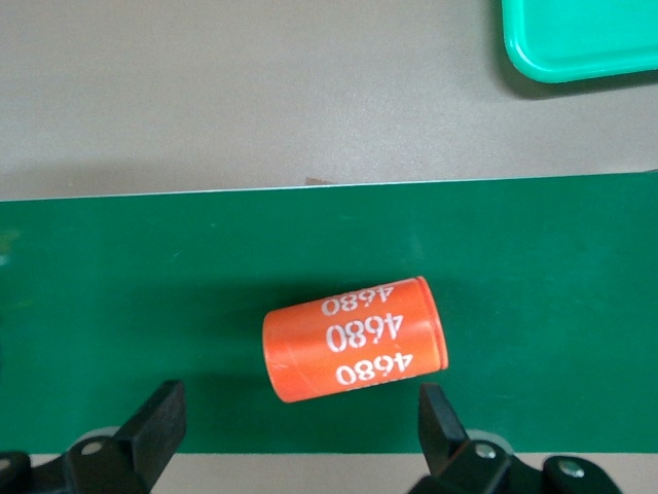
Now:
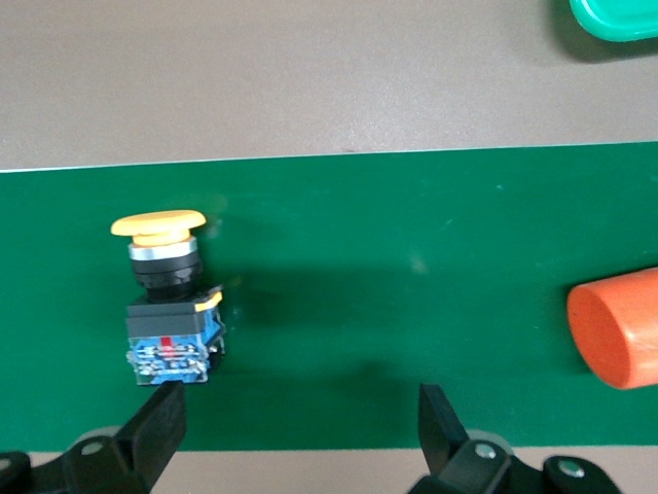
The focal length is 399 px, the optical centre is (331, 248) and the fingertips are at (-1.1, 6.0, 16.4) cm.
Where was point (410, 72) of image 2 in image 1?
[368, 108]
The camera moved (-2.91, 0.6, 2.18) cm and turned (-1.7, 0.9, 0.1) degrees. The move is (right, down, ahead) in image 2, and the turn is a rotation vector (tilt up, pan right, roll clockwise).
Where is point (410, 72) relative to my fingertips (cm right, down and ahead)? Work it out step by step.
Same point in image 1: (368, 108)
Lens distortion: small
Without the rotation = (368, 108) rotated by (1.7, -0.9, -0.1) degrees = (362, 95)
Parallax in x = 362 - 410 = -48 px
Pixels from centre = 362 - 331 = 31 px
Depth = (focal length * move right - pixels from centre * move ahead) / parallax = (399 * (-2.91) - 31 * 2.18) / (-48) = (-1161.09 - 67.58) / (-48) = -1228.67 / (-48) = 25.6 cm
Right of the camera = (x - centre x) * depth / focal length = (410 - 331) * 25.6 / 399 = 5.1 cm
Down from the camera = (y - centre y) * depth / focal length = (72 - 248) * 25.6 / 399 = -11.3 cm
Offset = (right, down, depth) - fingertips = (5.1, -11.3, 25.6) - (-1.1, 6.0, 16.4) = (6.2, -17.3, 9.2) cm
Is that point where the fingertips would close? no
